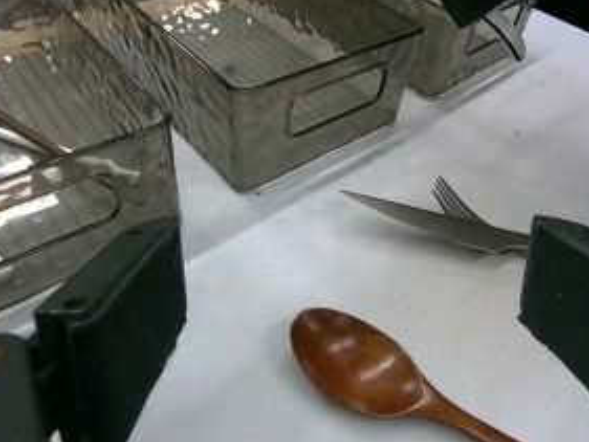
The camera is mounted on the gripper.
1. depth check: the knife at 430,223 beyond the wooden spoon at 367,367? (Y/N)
Y
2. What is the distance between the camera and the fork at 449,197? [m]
0.281 metres
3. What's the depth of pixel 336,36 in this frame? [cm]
36.9 centimetres
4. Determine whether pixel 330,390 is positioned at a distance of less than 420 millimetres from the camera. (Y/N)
Y
